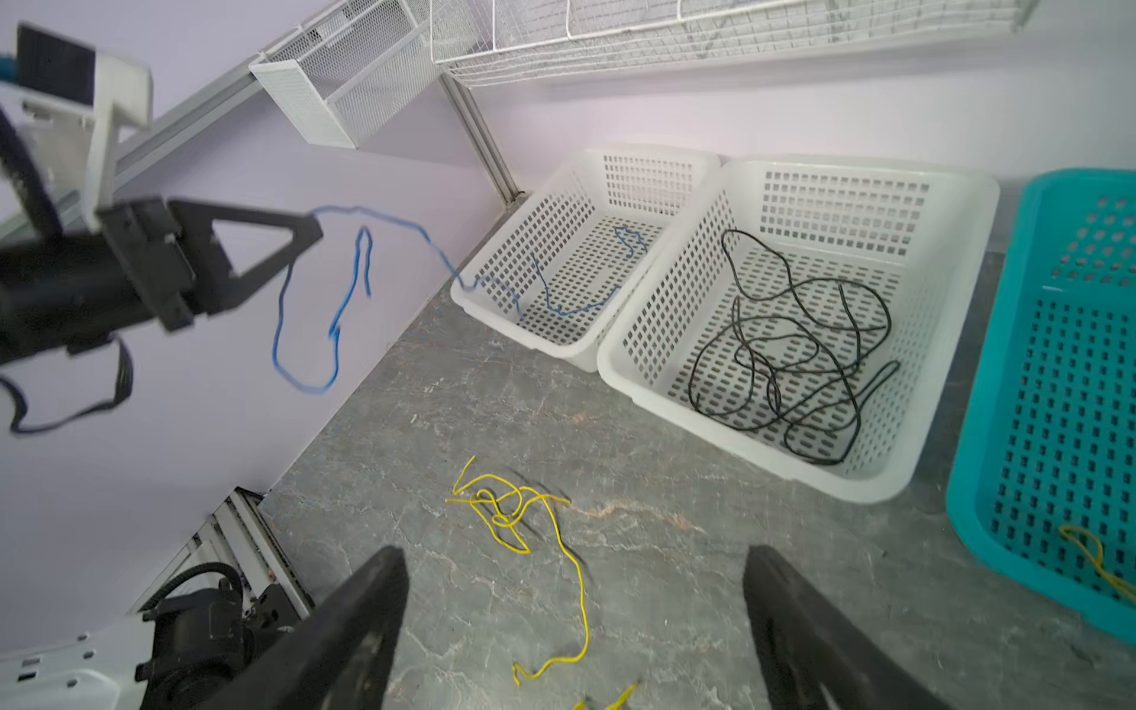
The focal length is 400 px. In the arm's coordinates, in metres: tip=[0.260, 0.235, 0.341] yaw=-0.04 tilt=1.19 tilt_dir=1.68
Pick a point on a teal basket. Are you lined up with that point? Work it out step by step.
Teal basket: at (1043, 471)
Spot straight below the gripper: (706, 660)
Gap right in the picture ≈ 0.288 m
Gap up in the picture ≈ 0.106 m
Picture right, in the arm's axes = (cos(yaw), sin(yaw)) = (cos(-0.04), sin(-0.04)) = (0.999, -0.040)
Picture up, in the arm's axes = (-sin(yaw), cos(yaw)) = (0.040, 0.999)
Move = gap right · picture right + gap up · picture up = 0.288 · (0.999, -0.040) + 0.106 · (0.040, 0.999) = (0.292, 0.094) m
New position = tip + move = (0.260, 0.235) + (0.292, 0.094) = (0.552, 0.329) m
Length of the move = √(0.292² + 0.094²) = 0.307 m
Lined up (within 0.02 m)? 0.307 ≥ 0.02, so no
